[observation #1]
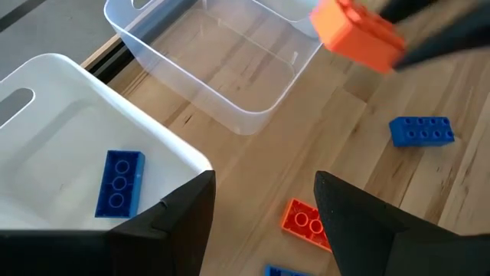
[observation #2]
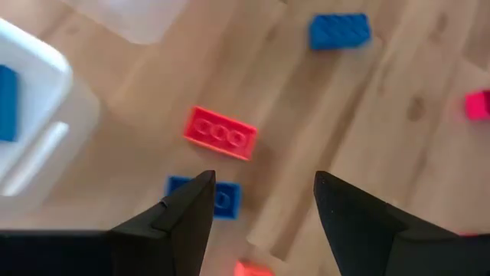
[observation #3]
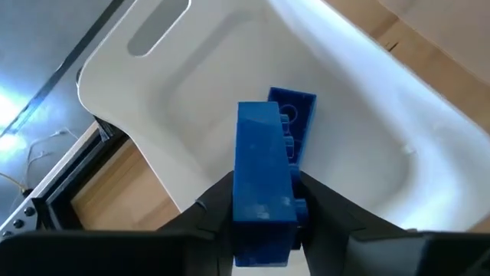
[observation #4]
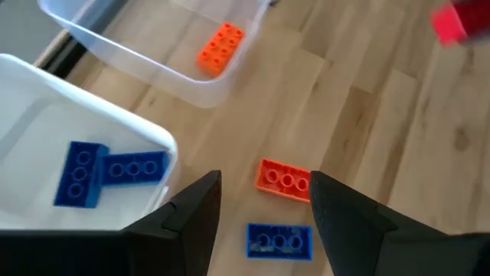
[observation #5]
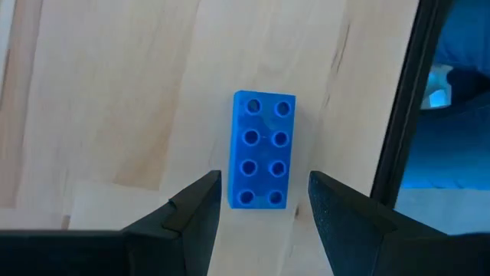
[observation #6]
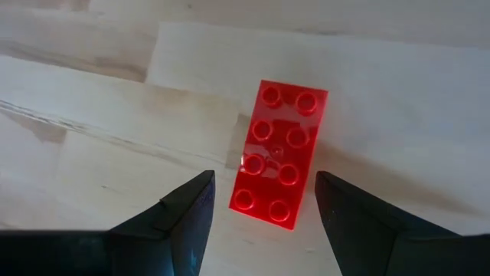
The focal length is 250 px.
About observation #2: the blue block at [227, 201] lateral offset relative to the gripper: 3 cm to the left
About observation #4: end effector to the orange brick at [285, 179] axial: 14 cm
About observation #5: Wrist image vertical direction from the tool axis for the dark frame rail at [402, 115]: Up
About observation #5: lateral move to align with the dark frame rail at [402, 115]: 10 cm to the right
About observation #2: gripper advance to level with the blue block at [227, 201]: 9 cm
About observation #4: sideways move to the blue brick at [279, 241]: 2 cm to the right
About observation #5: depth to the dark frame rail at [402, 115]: 17 cm
